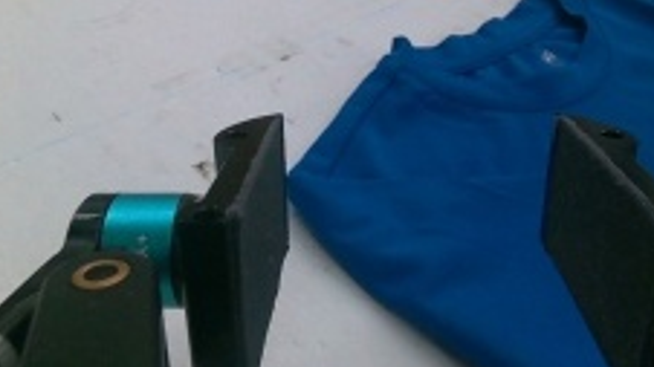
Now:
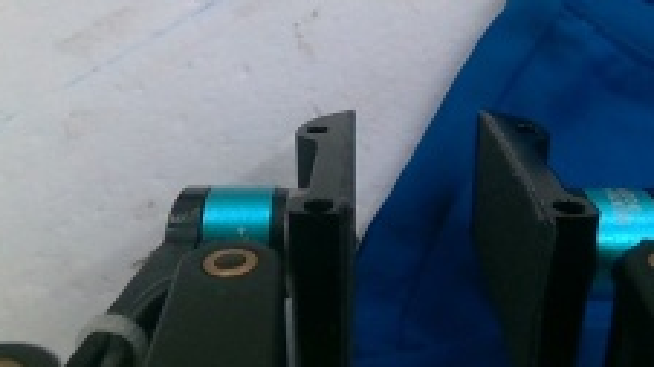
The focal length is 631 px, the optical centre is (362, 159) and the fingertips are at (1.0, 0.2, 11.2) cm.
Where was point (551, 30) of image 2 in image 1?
[395, 78]
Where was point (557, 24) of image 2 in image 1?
[397, 75]
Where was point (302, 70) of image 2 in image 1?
[273, 100]
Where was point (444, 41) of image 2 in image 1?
[344, 91]
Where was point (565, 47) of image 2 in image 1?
[403, 85]
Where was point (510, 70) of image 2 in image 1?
[375, 95]
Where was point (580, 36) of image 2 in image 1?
[410, 80]
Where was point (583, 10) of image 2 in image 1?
[411, 70]
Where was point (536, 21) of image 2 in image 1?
[387, 74]
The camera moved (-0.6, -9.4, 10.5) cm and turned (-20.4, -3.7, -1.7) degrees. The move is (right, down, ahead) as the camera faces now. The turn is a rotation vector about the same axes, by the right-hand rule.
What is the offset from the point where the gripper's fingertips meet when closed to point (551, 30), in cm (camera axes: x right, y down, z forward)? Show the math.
Same point in image 1: (395, 78)
Lens distortion: small
Without the rotation = (395, 78) rotated by (20.4, 3.7, 1.7) degrees = (449, -172)
Shift in y = -172 − 30 = -202 px
Pixels from centre = -172 − 159 = -331 px
Depth = (focal length × move down − pixels from centre × move ahead) ÷ shift = (631 × (-9.4) − (-331) × 10.5) ÷ (-202) = (-5931.4 − (-3475.5)) ÷ (-202) = -2455.9 ÷ (-202) = 12.2 cm
Right of the camera = (x − centre x) × depth ÷ focal length = (551 − 362) × 12.2 ÷ 631 = 3.7 cm
Down from the camera = (y − centre y) × depth ÷ focal length = (30 − 159) × 12.2 ÷ 631 = -2.5 cm
From the fingertips = (right, down, depth) − fingertips = (3.7, -2.5, 12.2) − (1.0, 0.2, 11.2) = (2.7, -2.7, 1.0) cm
If I closed now, would that point be between the fingertips? no
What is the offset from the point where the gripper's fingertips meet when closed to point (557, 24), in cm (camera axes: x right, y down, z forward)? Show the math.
Same point in image 1: (397, 75)
Lens distortion: small
Without the rotation = (397, 75) rotated by (20.4, 3.7, 1.7) degrees = (452, -176)
Shift in y = -176 − 24 = -200 px
Pixels from centre = -176 − 159 = -335 px
Depth = (focal length × move down − pixels from centre × move ahead) ÷ shift = (631 × (-9.4) − (-335) × 10.5) ÷ (-200) = (-5931.4 − (-3517.5)) ÷ (-200) = -2413.9 ÷ (-200) = 12.1 cm
Right of the camera = (x − centre x) × depth ÷ focal length = (557 − 362) × 12.1 ÷ 631 = 3.7 cm
Down from the camera = (y − centre y) × depth ÷ focal length = (24 − 159) × 12.1 ÷ 631 = -2.6 cm
From the fingertips = (right, down, depth) − fingertips = (3.7, -2.6, 12.1) − (1.0, 0.2, 11.2) = (2.7, -2.8, 0.9) cm
If I closed now, would that point be between the fingertips? no
